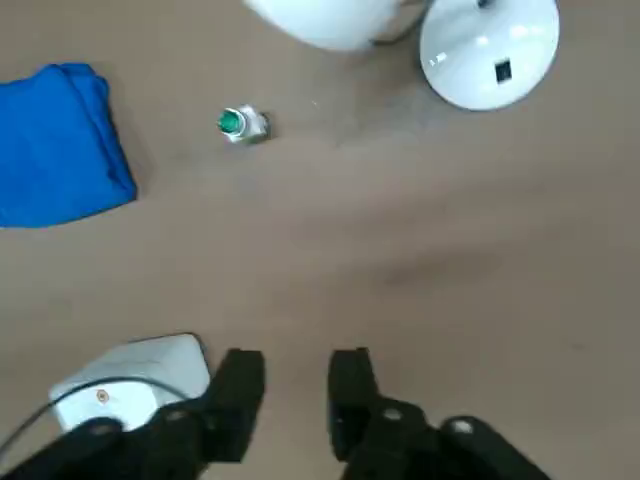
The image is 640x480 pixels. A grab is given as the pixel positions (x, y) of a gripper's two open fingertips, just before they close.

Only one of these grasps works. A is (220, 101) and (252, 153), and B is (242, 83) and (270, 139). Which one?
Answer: A

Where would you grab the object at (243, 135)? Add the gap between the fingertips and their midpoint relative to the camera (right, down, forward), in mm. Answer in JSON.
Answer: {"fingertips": [[235, 104], [248, 143]], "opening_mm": 43, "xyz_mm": [-89, -132, 423]}

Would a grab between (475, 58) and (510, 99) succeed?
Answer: Yes

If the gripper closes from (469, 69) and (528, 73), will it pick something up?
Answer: Yes

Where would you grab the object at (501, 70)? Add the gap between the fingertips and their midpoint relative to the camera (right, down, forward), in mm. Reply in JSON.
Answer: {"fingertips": [[481, 80], [515, 68]], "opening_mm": 37, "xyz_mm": [187, -182, 410]}

